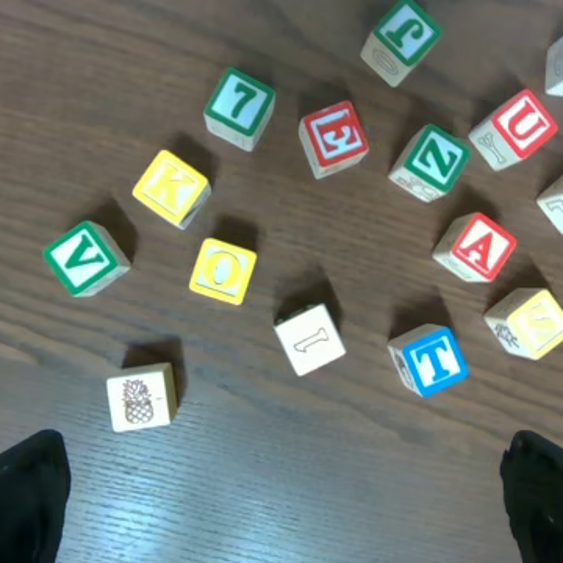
Q: If the yellow block @ [540, 326] drifted to the right in the image, would it gain clearance from the yellow-faced cube @ [224, 266]?
A: yes
Q: Numbering them 1 and 2 from the right in this photo, which gets number 1, the red-faced cube @ [332, 135] or the yellow-faced cube @ [224, 266]?
A: the red-faced cube
Q: After a horizontal flip of the picture, which one should I tell a viewer is the leftmost, the red-faced cube @ [332, 135] or the yellow block @ [540, 326]?
A: the yellow block
